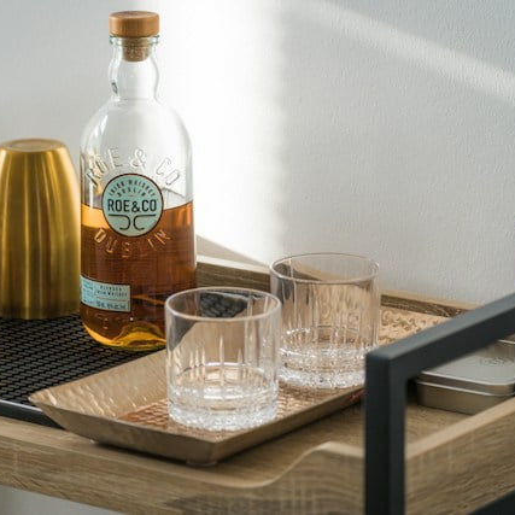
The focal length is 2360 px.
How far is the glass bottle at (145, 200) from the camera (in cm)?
189.9
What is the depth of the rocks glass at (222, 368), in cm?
172.5
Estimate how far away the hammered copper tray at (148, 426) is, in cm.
175.3
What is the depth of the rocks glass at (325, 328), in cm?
180.4
